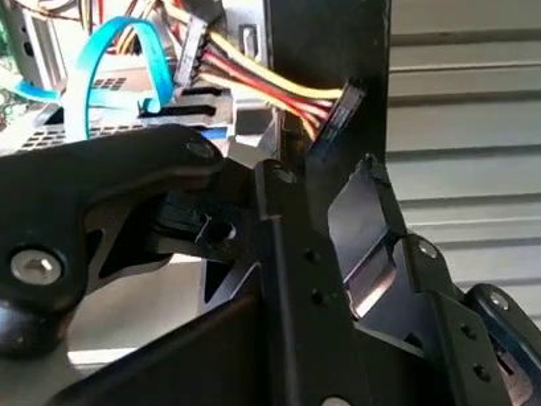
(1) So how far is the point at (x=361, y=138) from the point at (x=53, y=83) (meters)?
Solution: roughly 0.24 m
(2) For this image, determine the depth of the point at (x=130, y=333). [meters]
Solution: roughly 0.24 m
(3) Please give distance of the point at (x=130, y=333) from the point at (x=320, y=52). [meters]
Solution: roughly 0.16 m
